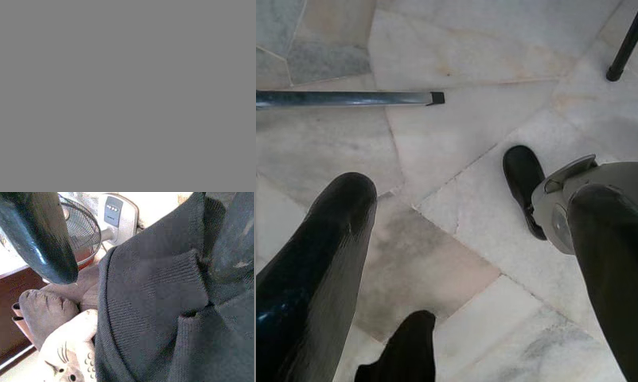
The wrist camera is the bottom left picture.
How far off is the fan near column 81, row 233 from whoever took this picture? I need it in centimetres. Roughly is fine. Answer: I'd say 67 centimetres.
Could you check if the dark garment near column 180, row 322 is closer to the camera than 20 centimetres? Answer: Yep.
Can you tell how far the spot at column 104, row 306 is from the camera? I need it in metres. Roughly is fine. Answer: Estimated at 0.11 metres.
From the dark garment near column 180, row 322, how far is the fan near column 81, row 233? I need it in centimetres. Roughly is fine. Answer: About 63 centimetres apart.
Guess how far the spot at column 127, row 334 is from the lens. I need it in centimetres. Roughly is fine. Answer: That's 10 centimetres.
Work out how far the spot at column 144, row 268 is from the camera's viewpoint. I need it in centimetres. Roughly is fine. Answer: Maybe 11 centimetres.
